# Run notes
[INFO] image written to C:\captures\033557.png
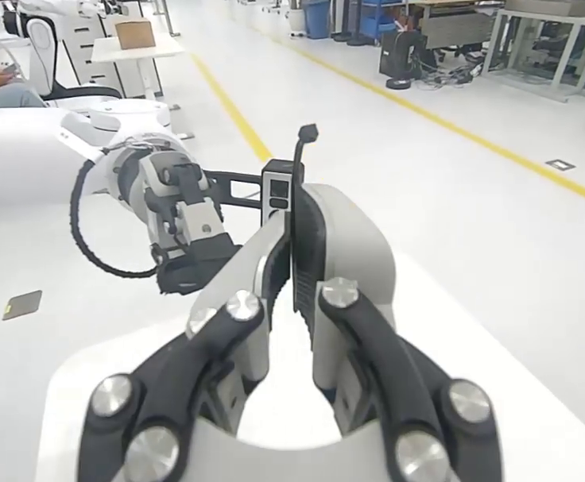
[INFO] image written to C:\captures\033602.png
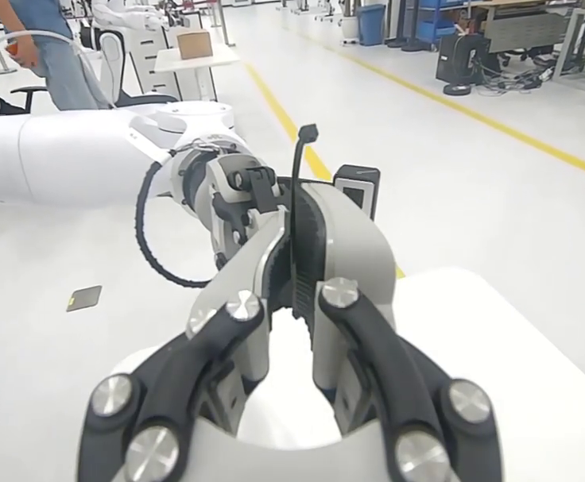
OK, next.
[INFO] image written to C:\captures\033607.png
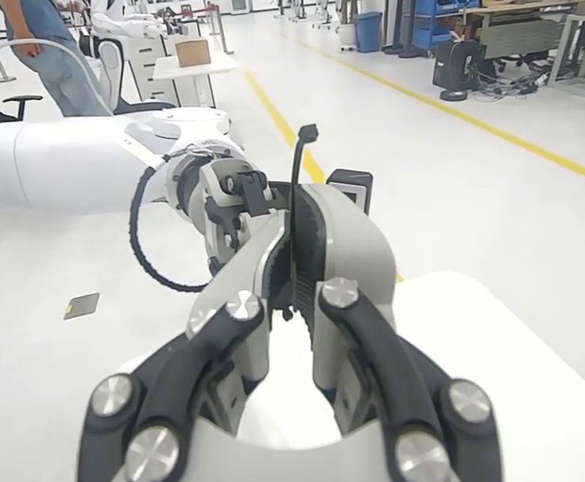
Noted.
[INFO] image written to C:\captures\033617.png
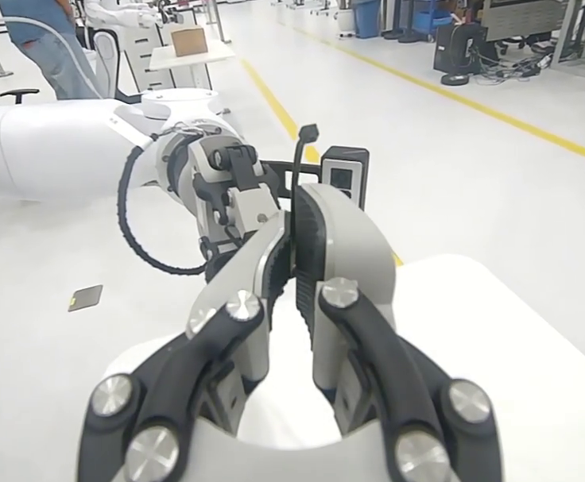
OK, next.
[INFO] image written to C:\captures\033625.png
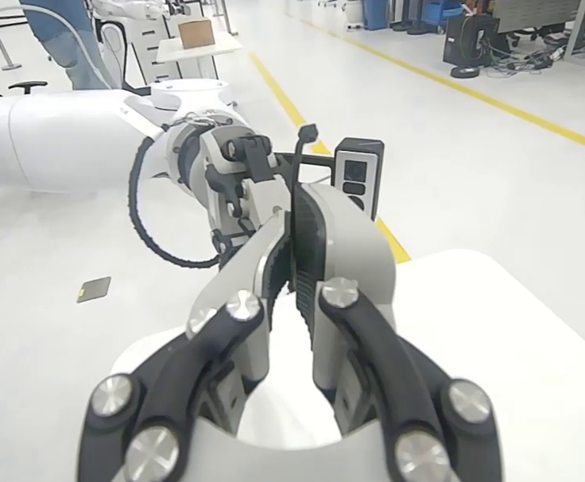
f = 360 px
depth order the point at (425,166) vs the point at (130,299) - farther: the point at (425,166)
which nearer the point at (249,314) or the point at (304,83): the point at (249,314)
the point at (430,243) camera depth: 1.62 meters
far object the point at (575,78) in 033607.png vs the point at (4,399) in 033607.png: the point at (575,78) in 033607.png
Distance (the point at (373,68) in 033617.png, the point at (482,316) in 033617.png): 4.02 meters
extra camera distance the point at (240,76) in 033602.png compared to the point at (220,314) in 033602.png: 4.18 meters
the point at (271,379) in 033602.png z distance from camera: 0.49 meters
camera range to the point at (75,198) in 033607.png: 0.31 meters
